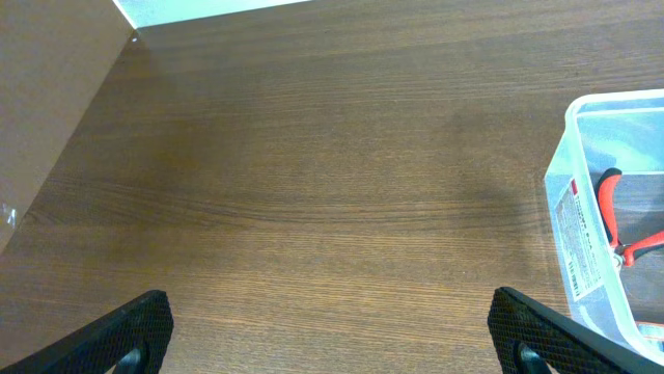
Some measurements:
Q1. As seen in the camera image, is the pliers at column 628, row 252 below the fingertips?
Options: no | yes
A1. no

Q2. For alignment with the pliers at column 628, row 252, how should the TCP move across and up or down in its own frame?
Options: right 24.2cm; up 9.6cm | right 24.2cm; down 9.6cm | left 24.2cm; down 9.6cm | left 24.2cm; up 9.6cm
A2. right 24.2cm; down 9.6cm

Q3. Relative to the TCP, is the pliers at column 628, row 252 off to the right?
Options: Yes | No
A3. Yes

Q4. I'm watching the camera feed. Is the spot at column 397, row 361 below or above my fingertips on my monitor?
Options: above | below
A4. below

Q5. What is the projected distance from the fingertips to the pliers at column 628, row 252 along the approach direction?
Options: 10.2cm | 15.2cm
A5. 15.2cm

